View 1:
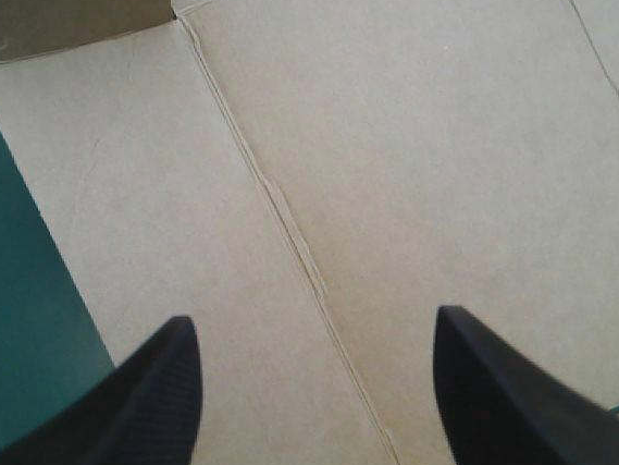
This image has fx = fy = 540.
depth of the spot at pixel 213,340 11.3 in
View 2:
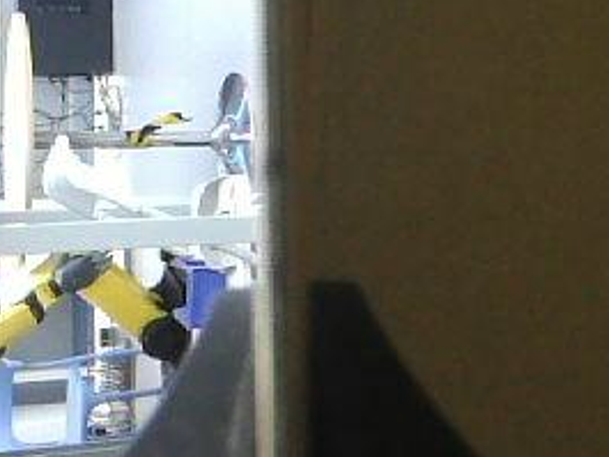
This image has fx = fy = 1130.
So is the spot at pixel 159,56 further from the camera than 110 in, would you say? yes
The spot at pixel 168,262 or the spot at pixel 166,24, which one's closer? the spot at pixel 168,262
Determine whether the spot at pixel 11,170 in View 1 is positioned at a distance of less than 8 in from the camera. no
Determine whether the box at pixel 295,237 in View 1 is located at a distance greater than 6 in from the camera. yes
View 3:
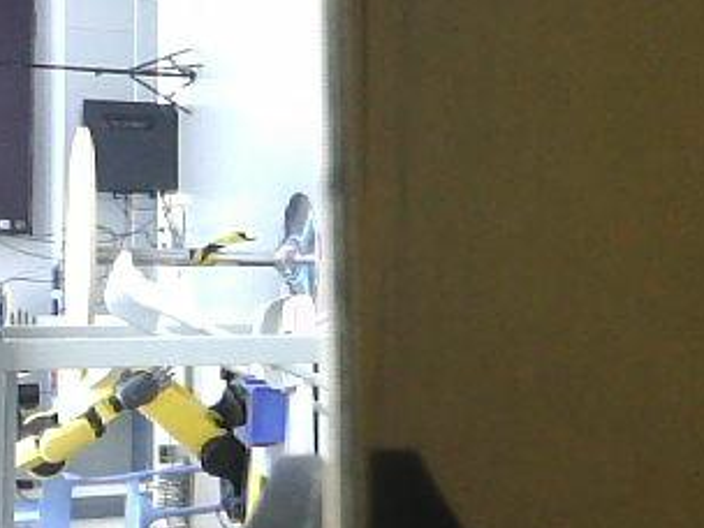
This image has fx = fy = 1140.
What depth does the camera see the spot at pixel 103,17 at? 225.0 in
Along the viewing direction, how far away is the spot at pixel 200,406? 140.6 in
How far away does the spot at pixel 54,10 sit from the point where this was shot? 221.5 in
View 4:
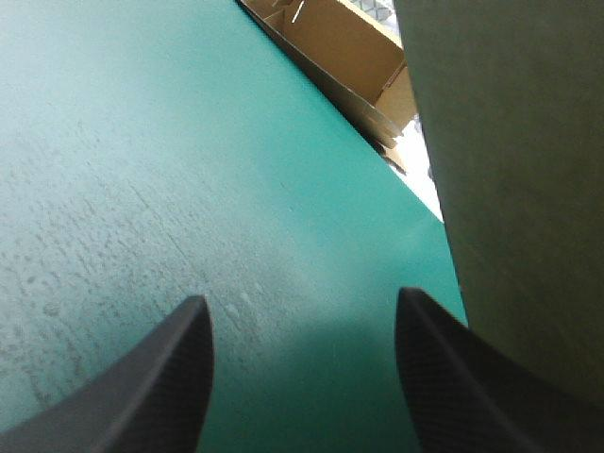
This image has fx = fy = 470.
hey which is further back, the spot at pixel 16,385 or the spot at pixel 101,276 the spot at pixel 101,276
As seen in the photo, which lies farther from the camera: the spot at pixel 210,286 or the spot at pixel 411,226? the spot at pixel 411,226
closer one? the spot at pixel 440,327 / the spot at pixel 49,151 the spot at pixel 440,327
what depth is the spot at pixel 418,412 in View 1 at 11.1 in
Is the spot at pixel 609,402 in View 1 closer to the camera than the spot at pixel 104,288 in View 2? yes
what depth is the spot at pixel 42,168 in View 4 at 14.6 in
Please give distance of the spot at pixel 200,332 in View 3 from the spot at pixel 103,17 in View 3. 153.2 in
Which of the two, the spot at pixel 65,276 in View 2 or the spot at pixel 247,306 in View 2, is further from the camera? the spot at pixel 65,276 in View 2
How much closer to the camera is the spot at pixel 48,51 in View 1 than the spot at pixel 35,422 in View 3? 128.1 in
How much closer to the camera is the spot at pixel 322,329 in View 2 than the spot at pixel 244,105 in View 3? 174.0 in
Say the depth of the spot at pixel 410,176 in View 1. 10.8 in
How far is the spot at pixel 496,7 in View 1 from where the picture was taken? 10.5 in
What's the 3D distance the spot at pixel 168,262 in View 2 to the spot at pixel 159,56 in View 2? 55.4 in
